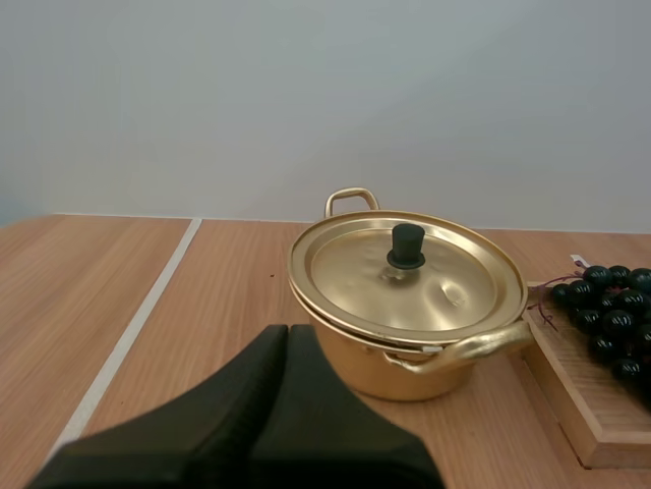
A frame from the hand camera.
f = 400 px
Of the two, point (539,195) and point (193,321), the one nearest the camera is point (193,321).
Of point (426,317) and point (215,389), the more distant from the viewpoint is point (426,317).
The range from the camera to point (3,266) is 39 cm.
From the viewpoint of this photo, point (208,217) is 49 cm away.
